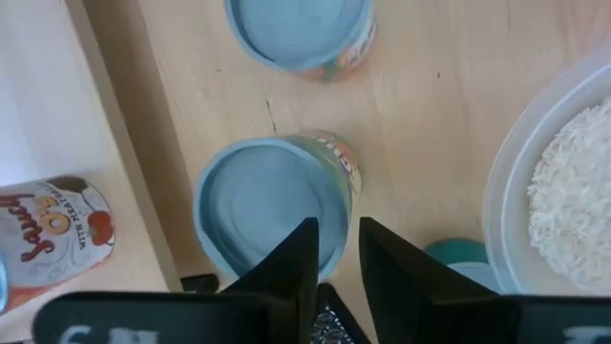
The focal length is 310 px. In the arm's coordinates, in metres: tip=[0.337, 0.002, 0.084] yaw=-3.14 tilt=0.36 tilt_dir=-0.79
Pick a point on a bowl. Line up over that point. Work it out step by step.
Bowl: at (578, 91)
Where the gripper would land: (342, 220)
Offset right in the picture: about 0.090 m
Offset up in the picture: about 0.051 m
Picture right, in the arm's axes = (cos(yaw), sin(yaw)) = (cos(-3.14), sin(-3.14)) = (-1.000, -0.002)
Picture up, in the arm's axes = (-sin(yaw), cos(yaw)) = (0.002, -1.000)
Move = offset right * picture right + offset up * picture up = 0.090 * (-1.000, -0.002) + 0.051 * (0.002, -1.000) = (-0.090, -0.051) m
Goal = tip + move = (0.337, 0.002) + (-0.090, -0.051) = (0.247, -0.049) m
Length of the move = sqrt((-0.090)^2 + (-0.051)^2) = 0.103 m
Lined up before the move (within 0.02 m)? 0.103 >= 0.02, so no
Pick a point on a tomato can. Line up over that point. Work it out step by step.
Tomato can: at (308, 37)
Where the gripper would land: (342, 220)
Offset right in the picture: about -0.019 m
Offset up in the picture: about 0.077 m
Picture right, in the arm's axes = (cos(yaw), sin(yaw)) = (cos(-3.14), sin(-3.14)) = (-1.000, -0.002)
Picture up, in the arm's axes = (-sin(yaw), cos(yaw)) = (0.002, -1.000)
Move = offset right * picture right + offset up * picture up = -0.019 * (-1.000, -0.002) + 0.077 * (0.002, -1.000) = (0.019, -0.077) m
Goal = tip + move = (0.337, 0.002) + (0.019, -0.077) = (0.356, -0.075) m
Length of the move = sqrt(0.019^2 + (-0.077)^2) = 0.079 m
Lined up before the move (within 0.02 m)? 0.079 >= 0.02, so no
